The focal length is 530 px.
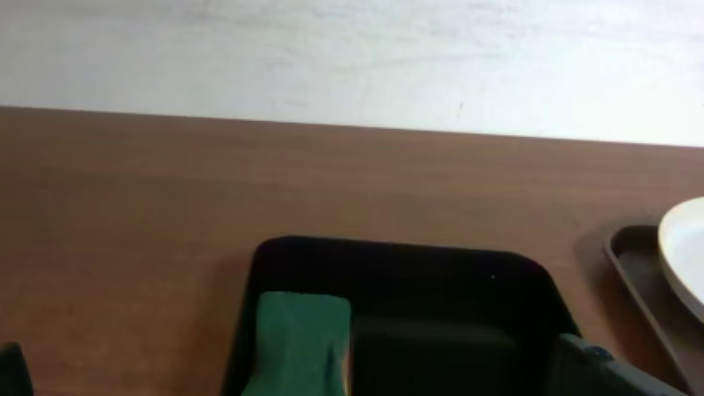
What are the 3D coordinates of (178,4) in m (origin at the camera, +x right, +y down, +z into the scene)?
(-0.195, -0.218, 0.562)

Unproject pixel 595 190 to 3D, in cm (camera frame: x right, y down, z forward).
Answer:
(24.0, -0.8, 54.8)

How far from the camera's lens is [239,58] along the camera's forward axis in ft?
1.957

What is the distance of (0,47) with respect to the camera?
580 millimetres

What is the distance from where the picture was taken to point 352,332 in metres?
0.324

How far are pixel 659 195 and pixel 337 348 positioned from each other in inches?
16.08

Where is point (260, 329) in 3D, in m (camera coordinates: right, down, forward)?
(-0.054, 0.077, 0.304)

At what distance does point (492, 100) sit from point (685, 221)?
0.804ft

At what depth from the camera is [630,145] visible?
0.653 meters

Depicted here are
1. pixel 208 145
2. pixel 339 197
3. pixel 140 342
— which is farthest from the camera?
pixel 208 145

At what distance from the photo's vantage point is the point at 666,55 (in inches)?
23.90

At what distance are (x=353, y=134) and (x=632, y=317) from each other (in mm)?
340

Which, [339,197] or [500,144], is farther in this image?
[500,144]

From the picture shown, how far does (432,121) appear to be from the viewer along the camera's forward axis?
641 millimetres

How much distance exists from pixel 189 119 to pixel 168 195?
181 millimetres

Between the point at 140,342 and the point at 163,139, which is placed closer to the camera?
the point at 140,342

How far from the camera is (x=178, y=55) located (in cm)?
59.2

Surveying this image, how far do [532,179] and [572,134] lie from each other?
136mm

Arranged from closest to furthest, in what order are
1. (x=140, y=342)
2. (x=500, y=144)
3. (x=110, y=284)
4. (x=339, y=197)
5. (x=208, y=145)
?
(x=140, y=342)
(x=110, y=284)
(x=339, y=197)
(x=208, y=145)
(x=500, y=144)

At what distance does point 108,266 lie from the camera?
1.231 ft

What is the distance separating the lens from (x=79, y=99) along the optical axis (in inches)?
24.23

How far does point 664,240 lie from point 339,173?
0.911 feet

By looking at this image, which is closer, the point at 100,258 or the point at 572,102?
the point at 100,258
